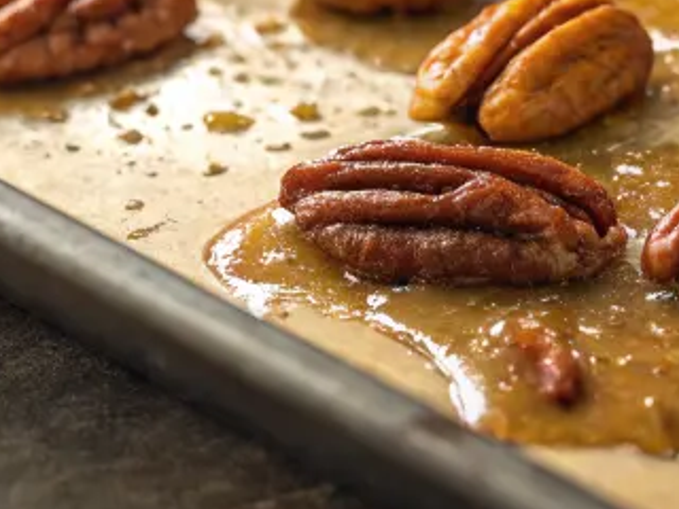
Measure the pecan half at [455, 215] to the spot at pixel [404, 166], straight line. Measure in centimetres. Tell me briefly. -> 0.9 centimetres or so.
Depth reading at the pecan half at [455, 215]? Measure in centimetres. Tell me briefly. -> It's roughly 31.2 centimetres from the lens.
How far from the camera would you say the spot at pixel [639, 202] is? Measure in centimetres. Tell me briefly. -> Depth: 32.7 centimetres.
Distance of the spot at pixel [247, 247] relative to the spot at pixel [639, 202]? Measure in centimetres. Tell me briefly. -> 3.8 centimetres or so.
distance from camera to the spot at pixel [433, 92]? Measure in centimetres. Tell me briefly. -> That's 34.0 centimetres.
Is the separation between the spot at pixel [404, 166] and the camera under 55 centimetres? -> yes
what depth is the spot at pixel [247, 247] at
Measure in centimetres. Tell me briefly. -> Somewhere near 31.9 centimetres.
